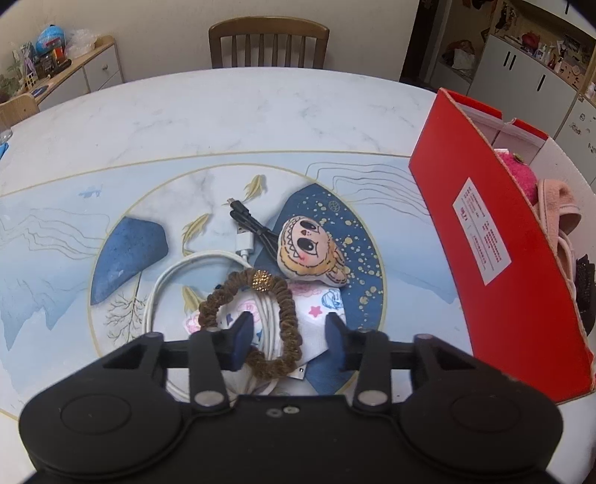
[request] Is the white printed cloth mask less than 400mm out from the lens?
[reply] Yes
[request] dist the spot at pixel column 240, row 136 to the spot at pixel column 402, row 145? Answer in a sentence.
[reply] The actual distance between the spot at pixel column 240, row 136 and the spot at pixel column 402, row 145 is close to 197mm.
